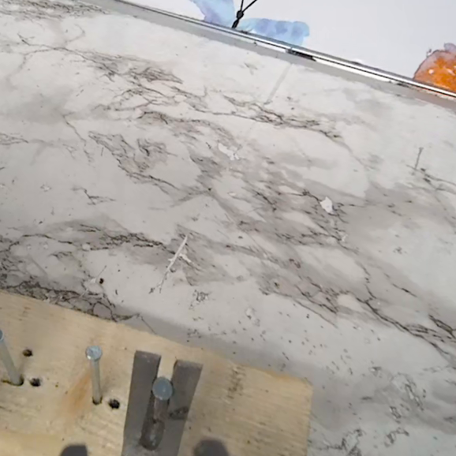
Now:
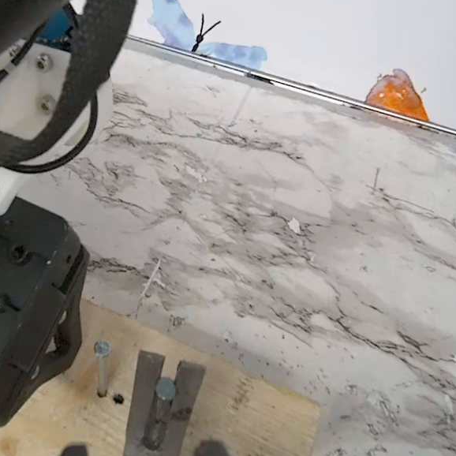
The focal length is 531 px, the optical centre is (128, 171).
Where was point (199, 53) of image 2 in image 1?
[239, 29]
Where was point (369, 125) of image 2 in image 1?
[415, 102]
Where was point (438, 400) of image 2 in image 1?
out of view
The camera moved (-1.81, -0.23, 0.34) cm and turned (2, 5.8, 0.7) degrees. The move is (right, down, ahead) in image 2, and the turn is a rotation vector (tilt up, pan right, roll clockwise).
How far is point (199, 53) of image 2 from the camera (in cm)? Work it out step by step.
Same point in image 1: (239, 29)
Lens distortion: small, but non-square pixels can throw off triangulation
Depth ~ 57.1 cm
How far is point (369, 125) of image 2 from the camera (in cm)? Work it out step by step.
Same point in image 1: (415, 102)
Lens distortion: small
With the camera's turn undone = (415, 102) rotated by (-2, -5.8, -0.7) degrees = (347, 121)
Disparity in x = 347 - 369 = -22 px
Pixels from centre = 347 - 128 = 219 px
Depth = (focal length * move right - pixels from centre * move ahead) / disparity = (531 * (-1.81) - 219 * 0.34) / (-22) = (-961.11 - 74.46) / (-22) = -1035.57 / (-22) = 47.1 cm
